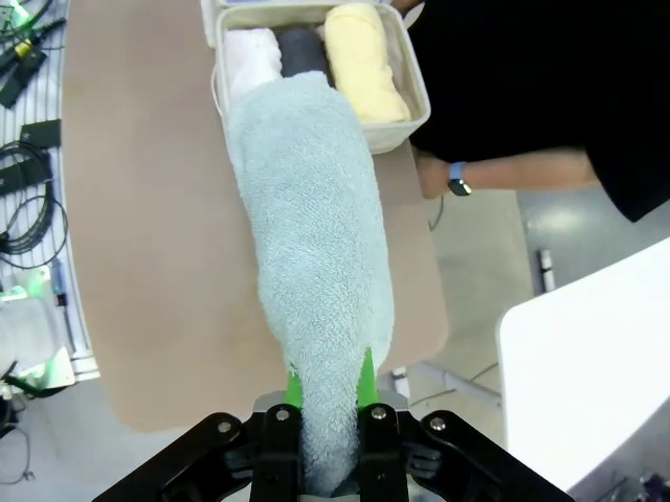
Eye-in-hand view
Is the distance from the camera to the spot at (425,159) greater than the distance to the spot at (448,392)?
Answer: No
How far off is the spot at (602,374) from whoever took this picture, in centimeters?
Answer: ~81.7 cm
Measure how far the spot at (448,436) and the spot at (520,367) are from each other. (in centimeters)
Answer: ~75.4 cm
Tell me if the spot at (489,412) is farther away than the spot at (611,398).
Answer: Yes
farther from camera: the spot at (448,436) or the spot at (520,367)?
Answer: The spot at (520,367)
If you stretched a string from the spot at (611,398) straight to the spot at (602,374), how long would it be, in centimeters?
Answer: ~11.7 cm
